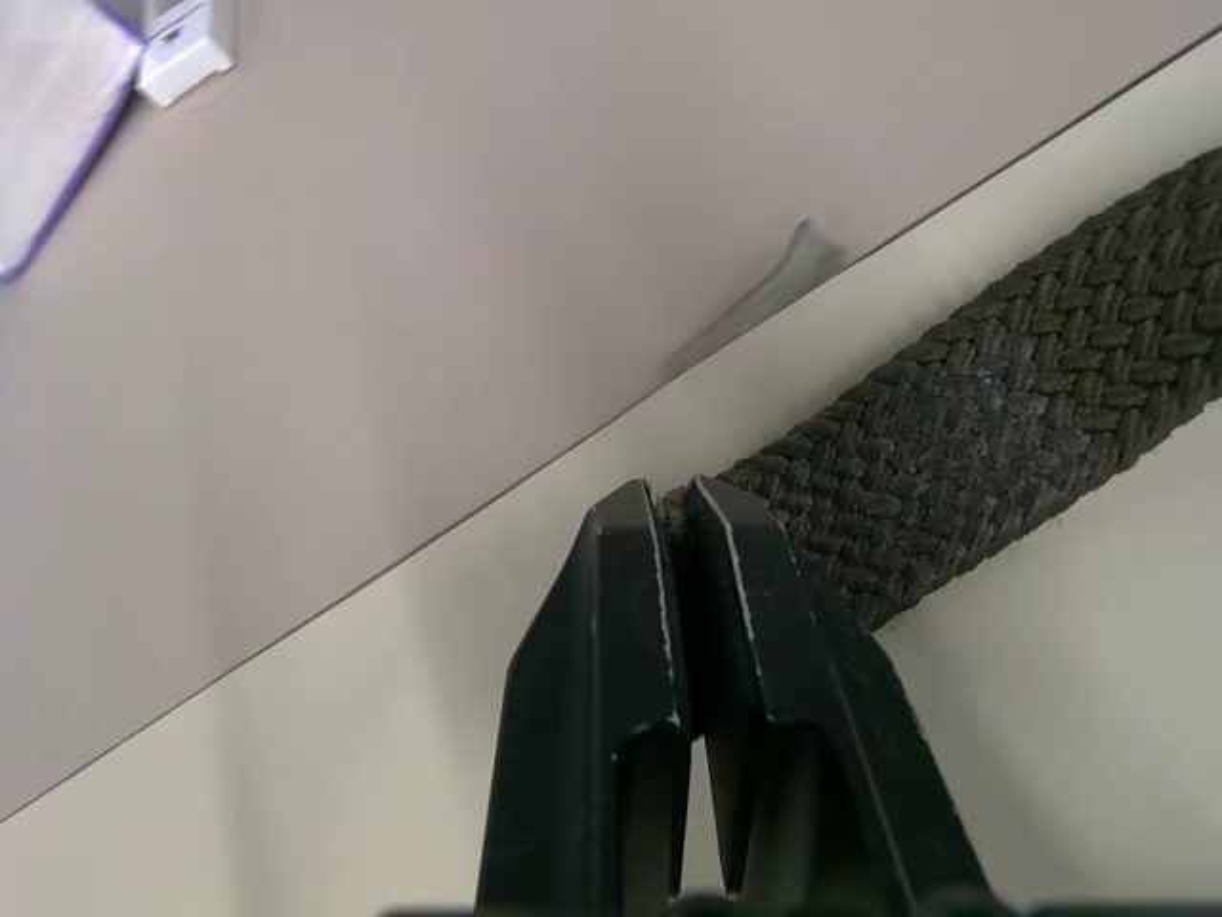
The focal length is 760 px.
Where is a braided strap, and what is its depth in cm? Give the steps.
Position in the image: (1072, 367)
Opposite edges: (966, 306), (1092, 489)
Apparent size = √((1092 − 966)² + (489 − 306)²) = 222 px
Real size ≈ 2.9 cm
Distance = focal length × real size ÷ apparent size = 760 × 2.9 ÷ 222 = 9.9 cm
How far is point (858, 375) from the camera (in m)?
0.118
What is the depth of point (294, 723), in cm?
14.1
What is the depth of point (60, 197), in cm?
23.7
